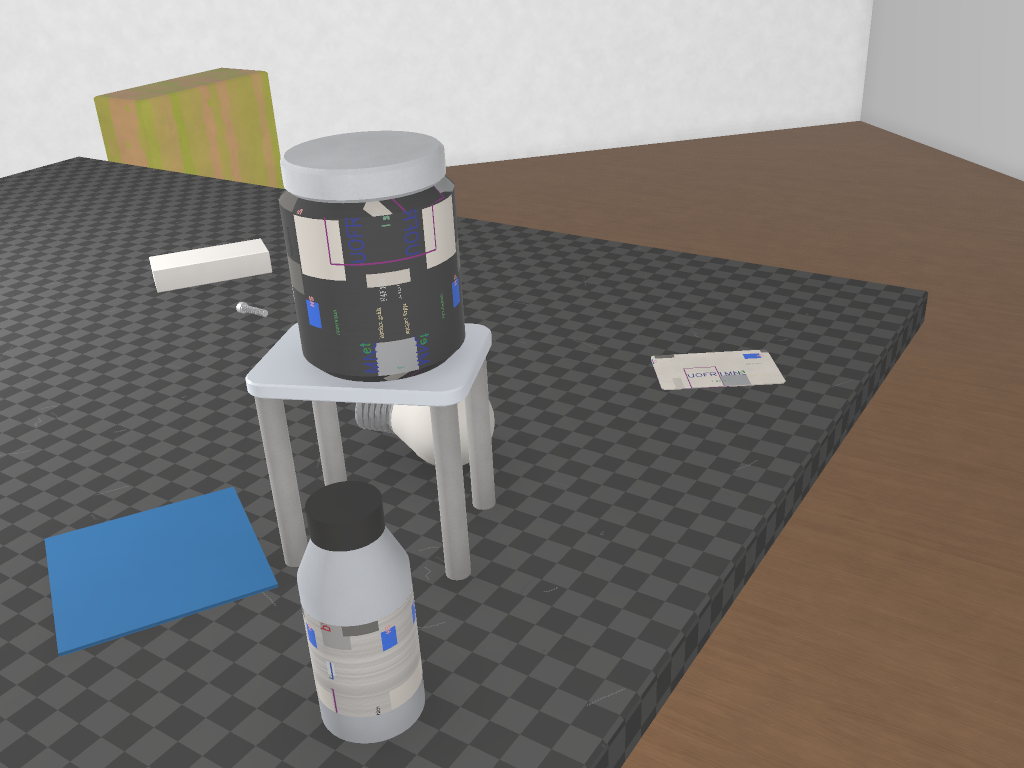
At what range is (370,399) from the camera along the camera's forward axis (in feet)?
1.551

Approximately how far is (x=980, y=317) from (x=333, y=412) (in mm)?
2308

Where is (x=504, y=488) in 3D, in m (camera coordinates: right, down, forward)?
(-0.004, 0.062, 0.590)

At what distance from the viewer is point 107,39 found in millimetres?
3530

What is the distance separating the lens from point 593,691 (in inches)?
17.37

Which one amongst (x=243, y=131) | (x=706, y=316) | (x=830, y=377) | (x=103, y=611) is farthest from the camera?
(x=243, y=131)

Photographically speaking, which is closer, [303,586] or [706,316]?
[303,586]

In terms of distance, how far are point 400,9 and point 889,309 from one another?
3.297 meters

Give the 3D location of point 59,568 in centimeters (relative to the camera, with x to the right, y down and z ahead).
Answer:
(-24.3, 9.9, 53.7)

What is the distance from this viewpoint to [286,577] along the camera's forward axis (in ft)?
1.720

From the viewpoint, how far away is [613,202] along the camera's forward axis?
348.7 cm

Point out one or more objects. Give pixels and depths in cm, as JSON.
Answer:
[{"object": "block", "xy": [210, 265], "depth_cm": 91.3}, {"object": "jar", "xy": [373, 253], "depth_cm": 44.2}]

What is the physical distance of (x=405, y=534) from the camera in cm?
55.3

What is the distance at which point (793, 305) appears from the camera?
81.1 centimetres

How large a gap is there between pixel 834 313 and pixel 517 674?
18.24 inches

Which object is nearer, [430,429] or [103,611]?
[103,611]

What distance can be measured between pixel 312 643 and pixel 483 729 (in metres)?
0.082

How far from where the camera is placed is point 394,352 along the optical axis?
0.465 meters
